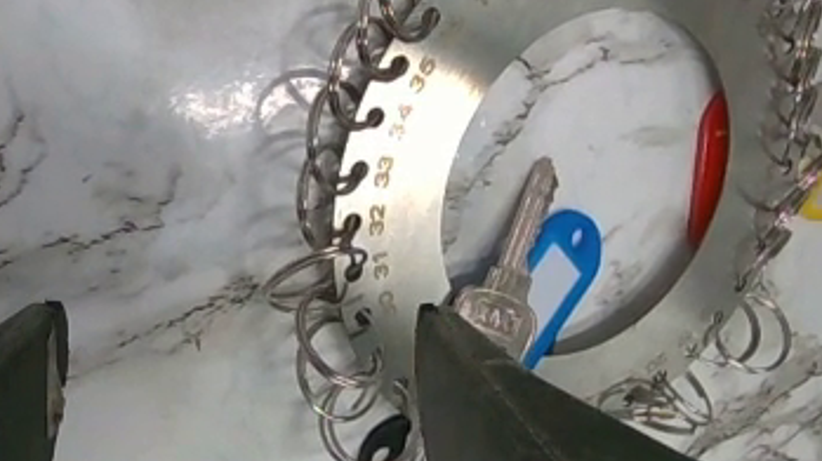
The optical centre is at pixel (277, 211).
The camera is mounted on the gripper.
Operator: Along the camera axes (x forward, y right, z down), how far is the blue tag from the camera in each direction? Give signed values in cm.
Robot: (22.8, 7.1, 1.0)
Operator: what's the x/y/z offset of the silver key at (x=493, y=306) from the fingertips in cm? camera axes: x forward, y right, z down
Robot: (6.5, 5.6, 0.3)
